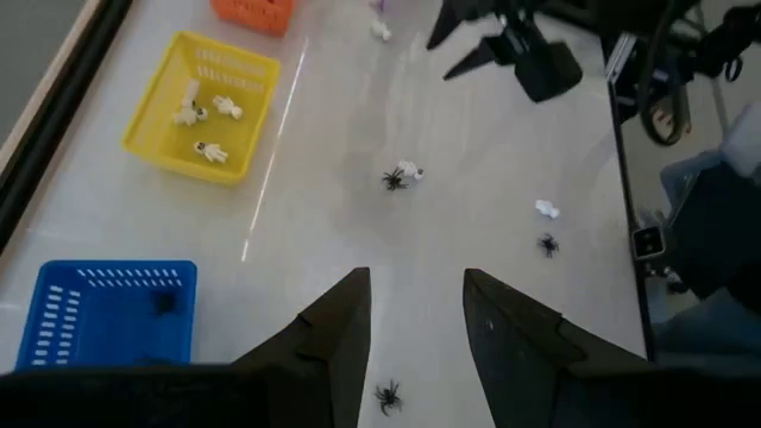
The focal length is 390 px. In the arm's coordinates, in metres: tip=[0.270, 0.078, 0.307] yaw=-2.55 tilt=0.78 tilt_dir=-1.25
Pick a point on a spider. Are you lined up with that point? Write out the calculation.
Spider: at (161, 302)
Going straight down, the gripper lands at: (317, 351)
Error right in the image ≈ -0.151 m
Error up in the image ≈ 0.041 m
Image right, in the arm's axes = (cos(yaw), sin(yaw)) = (cos(-2.55), sin(-2.55)) = (-0.830, -0.558)
Image up, in the arm's axes = (-sin(yaw), cos(yaw)) = (0.558, -0.830)
Move = error right × image right + error up × image up = -0.151 × (-0.830, -0.558) + 0.041 × (0.558, -0.830) = (0.148, 0.050) m
Goal = tip + move = (0.270, 0.078) + (0.148, 0.050) = (0.418, 0.128) m
Length of the move = √(0.148² + 0.050²) = 0.156 m
Lined up (within 0.02 m)? 0.156 ≥ 0.02, so no
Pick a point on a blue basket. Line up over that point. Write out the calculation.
Blue basket: at (113, 314)
Going straight down, the gripper lands at: (317, 351)
Error right in the image ≈ -0.188 m
Error up in the image ≈ 0.028 m
Image right, in the arm's axes = (cos(yaw), sin(yaw)) = (cos(-2.55), sin(-2.55)) = (-0.830, -0.558)
Image up, in the arm's axes = (-sin(yaw), cos(yaw)) = (0.558, -0.830)
Move = error right × image right + error up × image up = -0.188 × (-0.830, -0.558) + 0.028 × (0.558, -0.830) = (0.172, 0.082) m
Goal = tip + move = (0.270, 0.078) + (0.172, 0.082) = (0.442, 0.160) m
Length of the move = √(0.172² + 0.082²) = 0.191 m
Already lined up (within 0.02 m)? 0.191 ≥ 0.02, so no
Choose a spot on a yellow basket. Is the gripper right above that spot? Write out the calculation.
Yellow basket: at (208, 108)
Going straight down, the gripper lands at: (317, 351)
Error right in the image ≈ -0.144 m
Error up in the image ≈ 0.262 m
Image right, in the arm's axes = (cos(yaw), sin(yaw)) = (cos(-2.55), sin(-2.55)) = (-0.830, -0.558)
Image up, in the arm's axes = (-sin(yaw), cos(yaw)) = (0.558, -0.830)
Move = error right × image right + error up × image up = -0.144 × (-0.830, -0.558) + 0.262 × (0.558, -0.830) = (0.266, -0.137) m
Goal = tip + move = (0.270, 0.078) + (0.266, -0.137) = (0.536, -0.059) m
Length of the move = √(0.266² + (-0.137)²) = 0.299 m
Lined up (within 0.02 m)? 0.299 ≥ 0.02, so no
